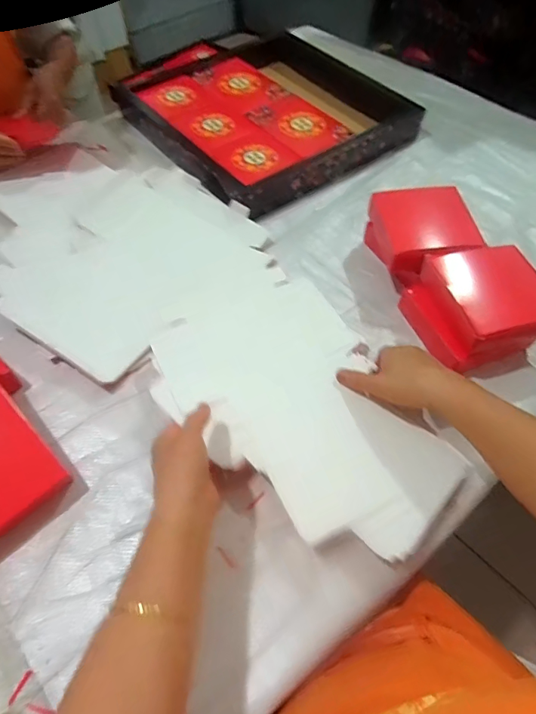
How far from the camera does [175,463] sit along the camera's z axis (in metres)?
0.38

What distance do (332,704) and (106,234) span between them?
2.066 ft

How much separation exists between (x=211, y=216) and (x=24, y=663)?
1.948 feet

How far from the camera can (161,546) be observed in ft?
1.12

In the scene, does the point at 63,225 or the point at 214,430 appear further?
the point at 63,225

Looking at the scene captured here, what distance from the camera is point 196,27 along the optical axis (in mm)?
2310

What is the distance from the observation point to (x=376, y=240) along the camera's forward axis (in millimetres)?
648

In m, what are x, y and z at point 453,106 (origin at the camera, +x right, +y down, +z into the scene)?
(0.362, -0.490, 0.860)

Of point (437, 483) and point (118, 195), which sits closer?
point (437, 483)

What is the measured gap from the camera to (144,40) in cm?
235.6

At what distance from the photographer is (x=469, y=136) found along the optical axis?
2.722 ft

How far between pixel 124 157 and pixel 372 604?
79.7 cm

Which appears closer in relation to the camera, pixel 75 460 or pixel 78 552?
pixel 78 552

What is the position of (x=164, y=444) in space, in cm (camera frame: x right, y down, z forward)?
(-9.3, 7.8, 39.6)

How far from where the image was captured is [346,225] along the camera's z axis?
71.5 centimetres

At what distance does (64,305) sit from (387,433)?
1.462 ft

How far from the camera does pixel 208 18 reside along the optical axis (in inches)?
90.26

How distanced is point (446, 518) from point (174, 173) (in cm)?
63.1

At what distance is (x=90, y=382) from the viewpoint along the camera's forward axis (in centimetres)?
55.4

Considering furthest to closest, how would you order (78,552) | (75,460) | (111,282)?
(111,282)
(75,460)
(78,552)

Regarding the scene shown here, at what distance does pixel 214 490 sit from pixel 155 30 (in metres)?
2.71

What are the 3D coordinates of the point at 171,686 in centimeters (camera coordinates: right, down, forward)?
(-6.4, 21.8, 29.2)

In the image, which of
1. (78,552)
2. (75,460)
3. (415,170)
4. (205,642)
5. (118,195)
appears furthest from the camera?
(415,170)
